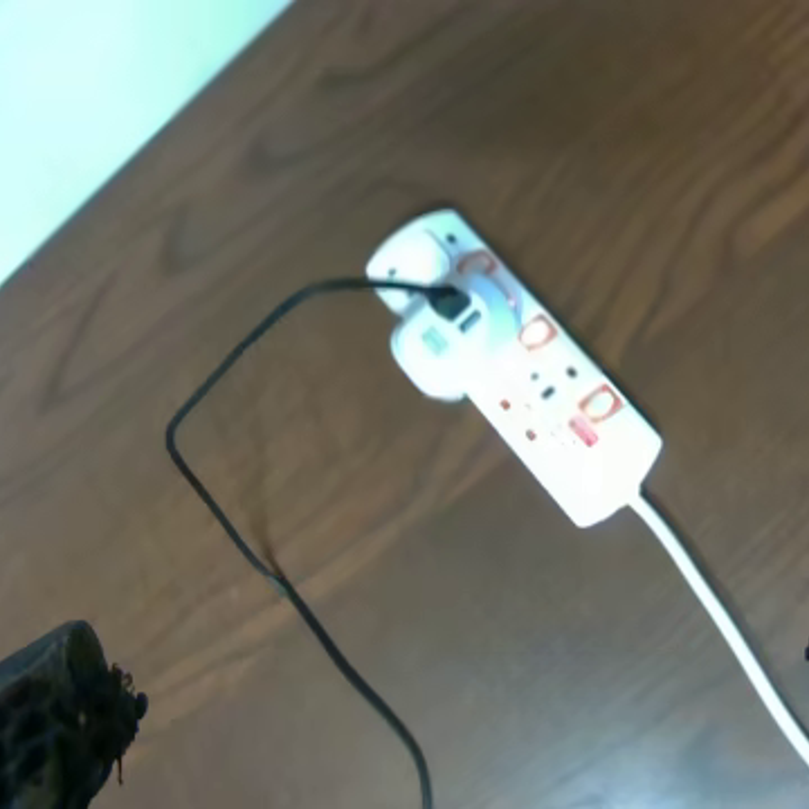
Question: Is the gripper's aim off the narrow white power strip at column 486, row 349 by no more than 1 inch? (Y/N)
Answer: N

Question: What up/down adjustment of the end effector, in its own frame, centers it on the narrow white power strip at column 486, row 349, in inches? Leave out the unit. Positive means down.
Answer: 2.6

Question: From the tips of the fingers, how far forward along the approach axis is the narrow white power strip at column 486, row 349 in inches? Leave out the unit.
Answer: 11.8

